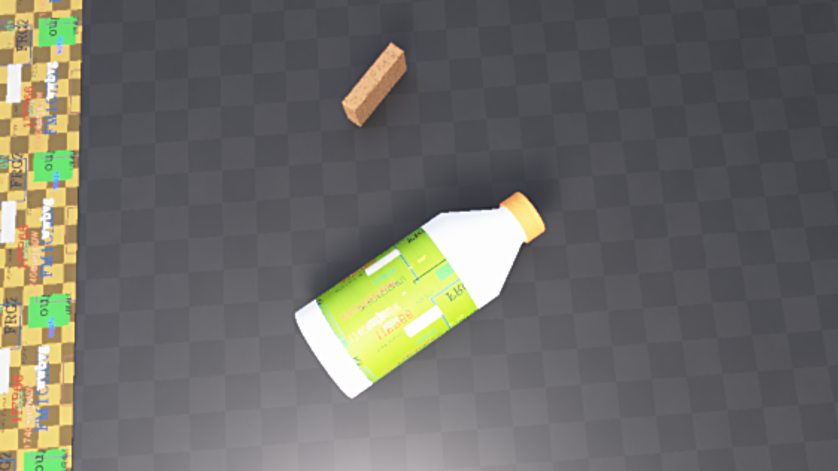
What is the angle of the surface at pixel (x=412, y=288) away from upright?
88°.
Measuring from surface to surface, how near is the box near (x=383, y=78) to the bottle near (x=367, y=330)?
0.089m.
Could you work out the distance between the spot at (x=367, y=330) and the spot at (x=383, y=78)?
0.171m.
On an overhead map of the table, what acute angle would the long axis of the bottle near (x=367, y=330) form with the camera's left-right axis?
35°.
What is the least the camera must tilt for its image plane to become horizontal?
11°.
